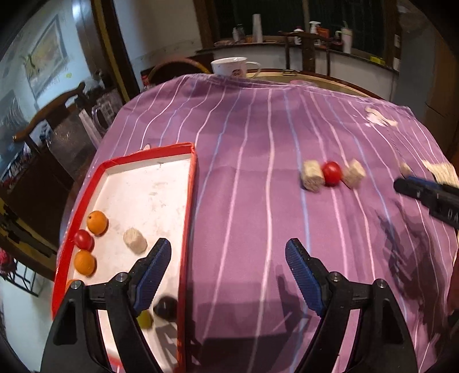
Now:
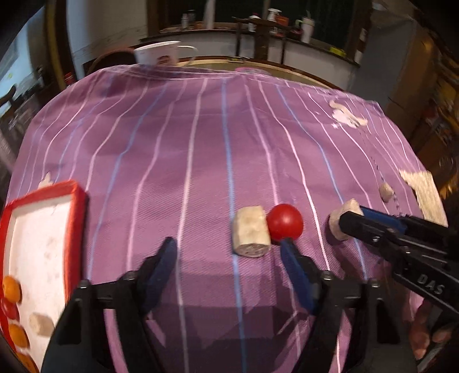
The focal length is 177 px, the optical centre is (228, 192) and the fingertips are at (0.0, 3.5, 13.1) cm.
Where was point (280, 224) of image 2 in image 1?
[329, 170]
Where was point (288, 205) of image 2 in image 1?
[334, 162]
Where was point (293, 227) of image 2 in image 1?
[337, 173]
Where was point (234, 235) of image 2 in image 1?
[302, 175]
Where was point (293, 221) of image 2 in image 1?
[337, 170]
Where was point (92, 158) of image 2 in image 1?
[196, 134]
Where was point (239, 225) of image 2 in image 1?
[306, 167]
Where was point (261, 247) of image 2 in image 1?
[319, 180]
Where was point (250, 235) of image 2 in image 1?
[312, 171]
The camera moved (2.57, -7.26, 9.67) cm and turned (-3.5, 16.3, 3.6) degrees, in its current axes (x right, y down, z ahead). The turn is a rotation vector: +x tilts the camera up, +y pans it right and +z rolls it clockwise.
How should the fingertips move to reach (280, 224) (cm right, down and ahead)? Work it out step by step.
In image 1: (329, 170)
Lens distortion: too large to triangulate
Depth ≈ 12.9 cm
Right of the camera ≈ 4.0 cm
Down from the camera ≈ 2.4 cm
Offset = (right, down, depth) − fingertips = (4.0, 2.4, 12.9) − (0.0, 3.5, 13.1) = (4.0, -1.1, -0.2) cm
Would the fingertips close on that exact spot? maybe
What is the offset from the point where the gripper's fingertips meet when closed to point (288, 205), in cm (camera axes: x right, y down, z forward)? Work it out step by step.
In image 1: (334, 162)
Lens distortion: too large to triangulate
Depth ≈ 13.7 cm
Right of the camera ≈ 4.9 cm
Down from the camera ≈ 1.0 cm
Offset = (right, down, depth) − fingertips = (4.9, 1.0, 13.7) − (0.0, 3.5, 13.1) = (4.9, -2.5, 0.6) cm
Would the fingertips close on that exact spot? no
